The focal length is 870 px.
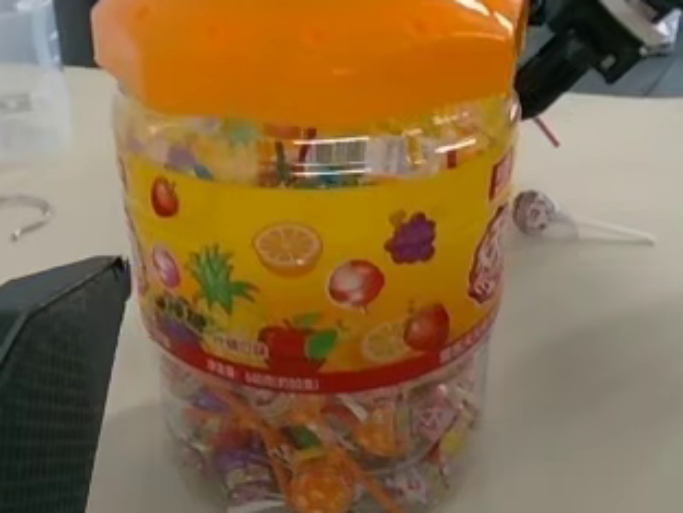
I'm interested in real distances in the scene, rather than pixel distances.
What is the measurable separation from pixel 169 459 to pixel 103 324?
268mm

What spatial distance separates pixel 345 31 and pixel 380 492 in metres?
0.167

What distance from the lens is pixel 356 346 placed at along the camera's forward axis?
281 millimetres

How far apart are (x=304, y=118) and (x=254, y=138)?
0.018 m

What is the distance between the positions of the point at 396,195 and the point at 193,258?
0.073m

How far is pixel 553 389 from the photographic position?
382mm

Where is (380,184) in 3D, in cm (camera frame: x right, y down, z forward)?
(1.2, -2.2, 25.5)

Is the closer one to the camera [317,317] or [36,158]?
[317,317]

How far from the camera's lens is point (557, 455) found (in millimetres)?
348

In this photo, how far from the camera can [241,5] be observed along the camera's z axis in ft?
0.810

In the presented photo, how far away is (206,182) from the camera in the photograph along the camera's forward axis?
0.882 ft

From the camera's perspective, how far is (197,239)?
28.0cm

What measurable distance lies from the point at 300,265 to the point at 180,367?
7.8 cm

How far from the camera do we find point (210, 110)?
256mm

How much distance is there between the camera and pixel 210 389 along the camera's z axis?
31.3 cm

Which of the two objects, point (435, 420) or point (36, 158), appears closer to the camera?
point (435, 420)

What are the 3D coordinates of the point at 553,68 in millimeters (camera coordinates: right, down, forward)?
(120, -107, 482)

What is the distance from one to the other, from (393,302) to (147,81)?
0.103 metres

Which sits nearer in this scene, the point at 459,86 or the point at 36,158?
the point at 459,86

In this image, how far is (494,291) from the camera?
1.006 feet

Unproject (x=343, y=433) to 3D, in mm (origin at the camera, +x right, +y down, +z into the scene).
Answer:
(1, 62, 301)
